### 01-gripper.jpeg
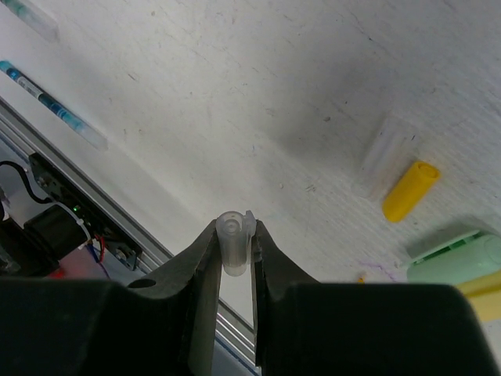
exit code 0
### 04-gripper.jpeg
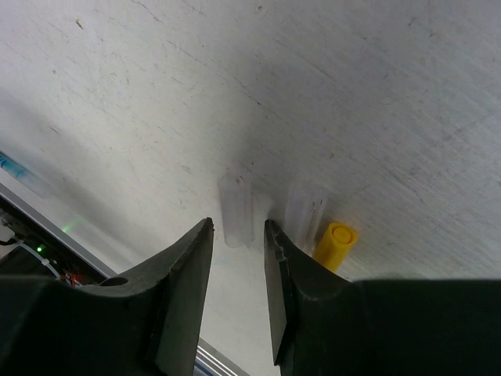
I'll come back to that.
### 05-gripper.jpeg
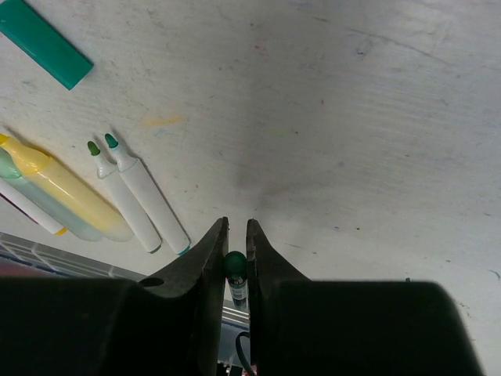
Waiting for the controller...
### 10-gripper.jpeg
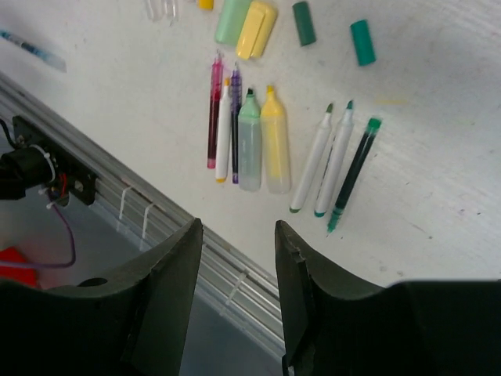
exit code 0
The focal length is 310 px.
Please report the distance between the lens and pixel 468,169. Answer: 9.0 inches
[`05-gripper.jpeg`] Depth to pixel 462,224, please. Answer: 5.5 inches
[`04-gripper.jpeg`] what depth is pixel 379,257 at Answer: 5.0 inches
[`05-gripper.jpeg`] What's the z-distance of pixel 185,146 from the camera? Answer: 5.7 inches
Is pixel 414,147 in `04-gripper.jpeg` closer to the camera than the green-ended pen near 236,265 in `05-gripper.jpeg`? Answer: Yes
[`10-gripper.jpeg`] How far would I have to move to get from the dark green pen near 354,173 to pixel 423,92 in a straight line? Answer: 3.2 inches
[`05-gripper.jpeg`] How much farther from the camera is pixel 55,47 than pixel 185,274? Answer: 1.0 inches
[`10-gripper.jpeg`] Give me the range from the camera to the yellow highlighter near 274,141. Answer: 11.2 inches
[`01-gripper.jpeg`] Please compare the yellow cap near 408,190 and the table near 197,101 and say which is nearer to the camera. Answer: The yellow cap
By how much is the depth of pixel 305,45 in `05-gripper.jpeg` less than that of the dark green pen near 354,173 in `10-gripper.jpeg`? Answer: 6.9 inches
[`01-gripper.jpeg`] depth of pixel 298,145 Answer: 6.6 inches
